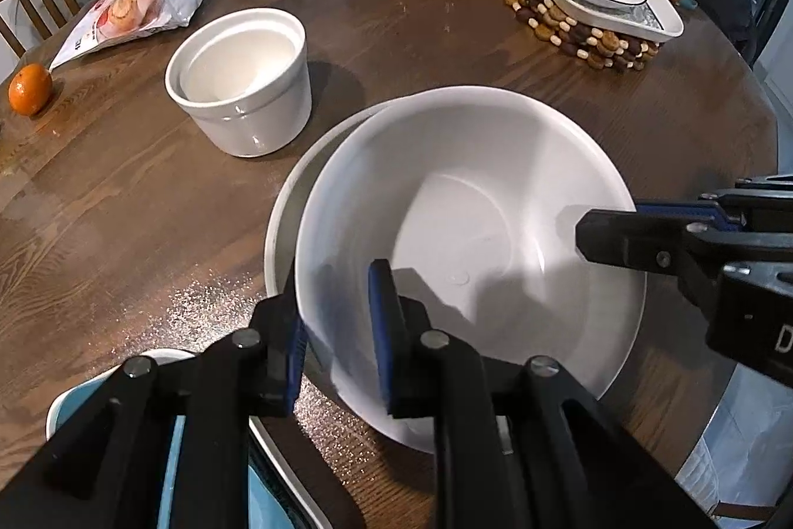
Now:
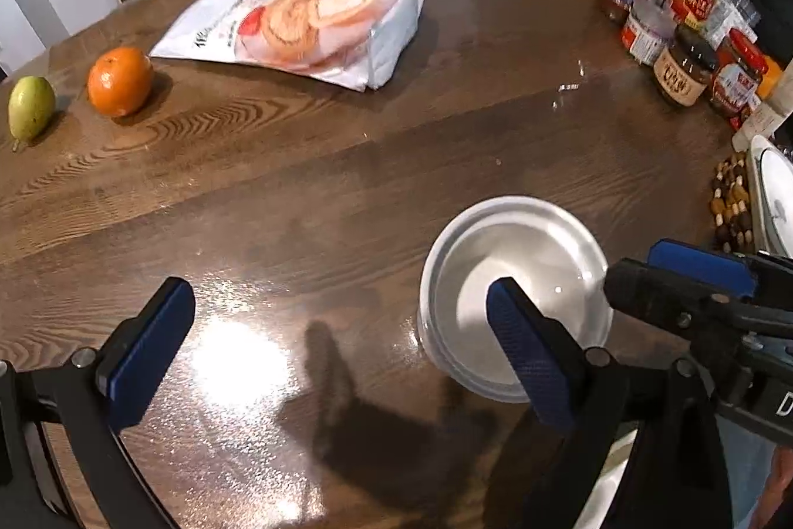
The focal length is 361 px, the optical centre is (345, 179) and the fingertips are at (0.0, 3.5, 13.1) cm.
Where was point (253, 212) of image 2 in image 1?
[115, 122]
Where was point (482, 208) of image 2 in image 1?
[203, 33]
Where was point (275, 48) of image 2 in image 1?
[117, 25]
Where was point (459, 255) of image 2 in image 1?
[204, 70]
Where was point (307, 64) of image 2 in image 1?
[137, 26]
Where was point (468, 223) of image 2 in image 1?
[197, 48]
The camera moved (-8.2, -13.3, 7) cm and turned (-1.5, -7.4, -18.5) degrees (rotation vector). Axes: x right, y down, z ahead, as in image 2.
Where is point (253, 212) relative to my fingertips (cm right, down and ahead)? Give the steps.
Match in image 1: (115, 122)
Lens distortion: too large to triangulate
Depth by eye: about 21.5 cm
Right of the camera: about -5.6 cm
Down from the camera: about 2.1 cm
From the fingertips = (right, down, depth) - fingertips = (-5.6, 2.1, 21.5) - (0.0, 3.5, 13.1) = (-5.6, -1.4, 8.4) cm
Between the fingers? no
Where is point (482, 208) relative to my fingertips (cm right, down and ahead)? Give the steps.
Match in image 1: (203, 33)
Lens distortion: too large to triangulate
Depth by eye: about 13.9 cm
Right of the camera: about 5.6 cm
Down from the camera: about 1.2 cm
From the fingertips = (right, down, depth) - fingertips = (5.6, 1.2, 13.9) - (0.0, 3.5, 13.1) = (5.6, -2.3, 0.8) cm
Between the fingers? no
